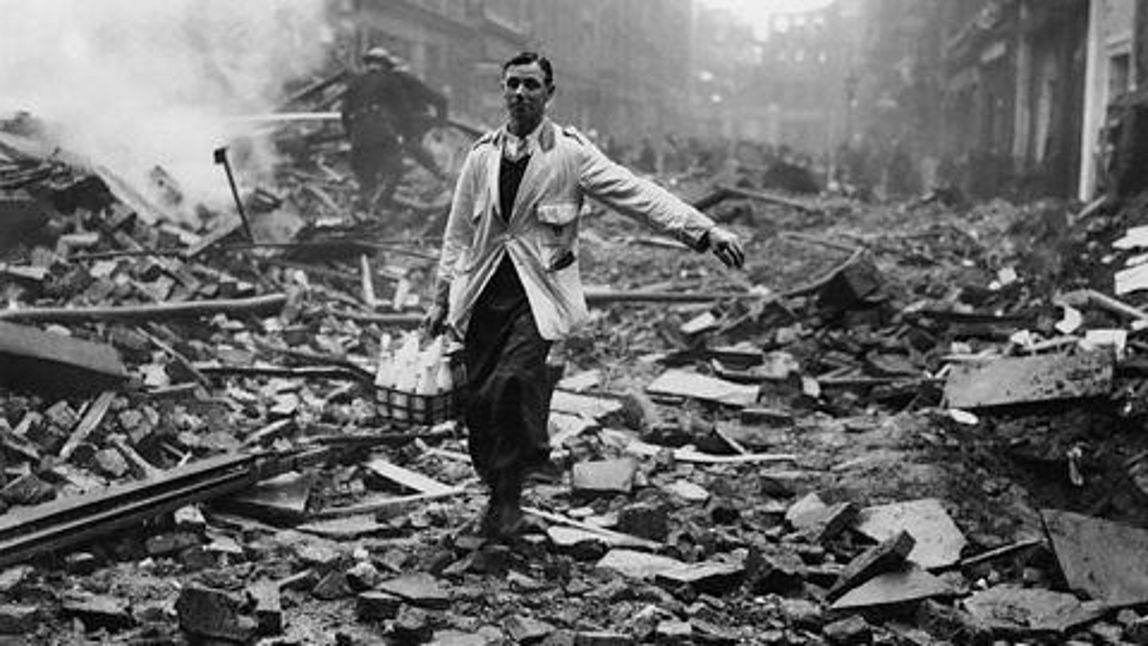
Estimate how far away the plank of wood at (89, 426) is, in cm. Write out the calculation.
Opposite edges: (110, 391), (61, 461)
Real size ≈ 42.9 cm
Size in the image = √((110 − 61)² + (461 − 391)²) = 85 px
Focal length ≈ 1190 px
Depth = focal length × real size ÷ size in the image = 1190 × 42.9 ÷ 85 = 600.6 cm
